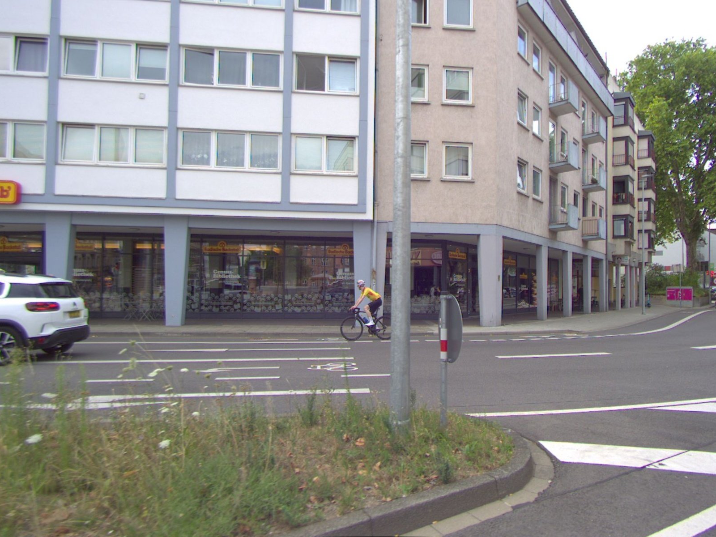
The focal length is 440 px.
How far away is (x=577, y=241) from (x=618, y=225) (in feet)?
33.8

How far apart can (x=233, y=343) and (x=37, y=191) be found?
9.45 meters

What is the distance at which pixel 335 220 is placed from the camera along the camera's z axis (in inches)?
638

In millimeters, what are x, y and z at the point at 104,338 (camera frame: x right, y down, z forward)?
(-5655, 1499, 10136)

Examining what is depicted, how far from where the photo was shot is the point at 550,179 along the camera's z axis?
2134cm

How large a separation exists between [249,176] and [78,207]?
5.95 meters

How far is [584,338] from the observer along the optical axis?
1211 cm

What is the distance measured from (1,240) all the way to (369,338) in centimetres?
1672

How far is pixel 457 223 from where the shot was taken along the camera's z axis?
53.8 feet

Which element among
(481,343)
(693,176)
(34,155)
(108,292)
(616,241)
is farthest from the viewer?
(693,176)

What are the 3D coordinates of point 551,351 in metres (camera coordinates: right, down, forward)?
(4.28, 1.76, 9.52)

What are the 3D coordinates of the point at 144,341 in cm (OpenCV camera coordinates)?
(-541, 178, 1150)

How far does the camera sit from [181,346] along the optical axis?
33.8 ft

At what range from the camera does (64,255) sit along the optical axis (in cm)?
1568

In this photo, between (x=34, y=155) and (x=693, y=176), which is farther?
(x=693, y=176)

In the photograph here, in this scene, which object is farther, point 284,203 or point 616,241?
point 616,241

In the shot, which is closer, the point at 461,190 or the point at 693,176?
the point at 461,190

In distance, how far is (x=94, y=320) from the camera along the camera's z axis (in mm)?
8991

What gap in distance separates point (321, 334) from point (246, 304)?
6.47 m

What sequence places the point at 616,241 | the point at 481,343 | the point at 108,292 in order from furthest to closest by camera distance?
the point at 616,241 → the point at 481,343 → the point at 108,292

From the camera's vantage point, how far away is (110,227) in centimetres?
1840

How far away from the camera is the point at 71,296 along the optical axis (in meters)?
8.66

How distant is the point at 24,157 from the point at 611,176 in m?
32.7
